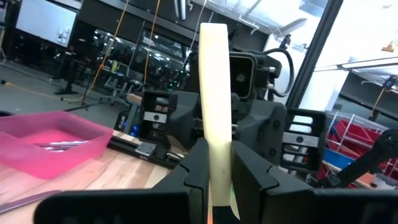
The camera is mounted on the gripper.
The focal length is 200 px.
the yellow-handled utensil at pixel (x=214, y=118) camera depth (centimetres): 10
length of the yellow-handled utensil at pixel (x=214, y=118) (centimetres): 9
